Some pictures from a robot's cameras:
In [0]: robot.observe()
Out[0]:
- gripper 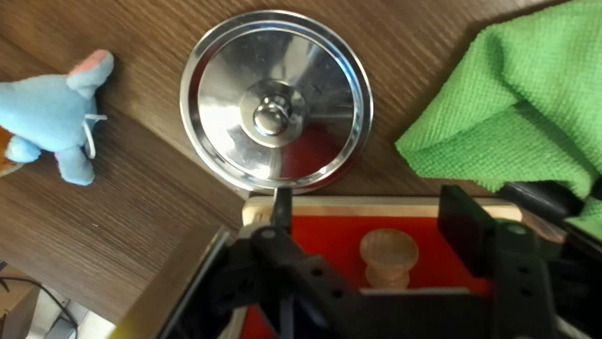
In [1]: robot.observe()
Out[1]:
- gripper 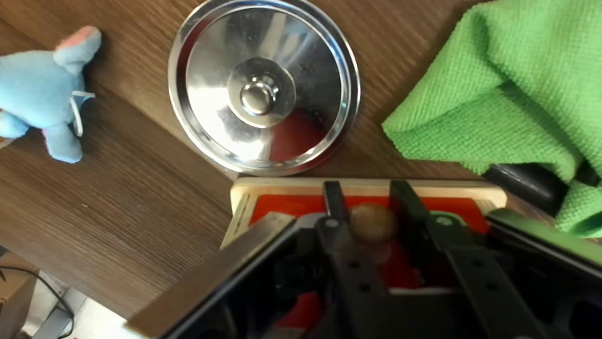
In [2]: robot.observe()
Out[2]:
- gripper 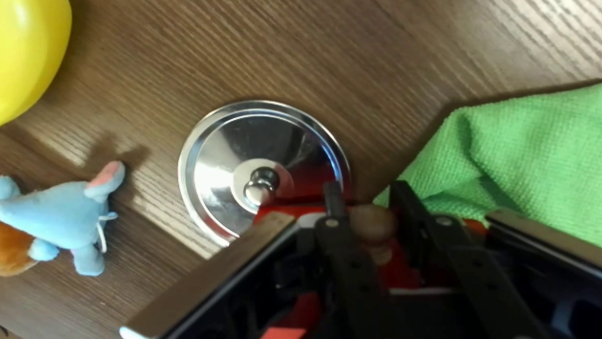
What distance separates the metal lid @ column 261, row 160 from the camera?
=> 20.9 cm
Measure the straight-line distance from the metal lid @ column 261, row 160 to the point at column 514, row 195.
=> 12.8 cm
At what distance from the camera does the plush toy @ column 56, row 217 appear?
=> 20.4 cm
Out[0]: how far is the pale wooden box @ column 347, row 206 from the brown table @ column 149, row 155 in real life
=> 11.8 cm
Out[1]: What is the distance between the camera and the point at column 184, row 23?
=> 18.3 cm
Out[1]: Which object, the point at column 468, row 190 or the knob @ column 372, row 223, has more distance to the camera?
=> the point at column 468, row 190
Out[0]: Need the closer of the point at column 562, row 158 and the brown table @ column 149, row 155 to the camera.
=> the point at column 562, row 158
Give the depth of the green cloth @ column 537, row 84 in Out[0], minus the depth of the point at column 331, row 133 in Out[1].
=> -5.0 cm
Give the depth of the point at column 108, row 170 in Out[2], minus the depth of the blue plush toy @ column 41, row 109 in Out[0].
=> 3.3 cm
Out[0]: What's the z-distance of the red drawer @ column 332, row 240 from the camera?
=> 18.3 cm
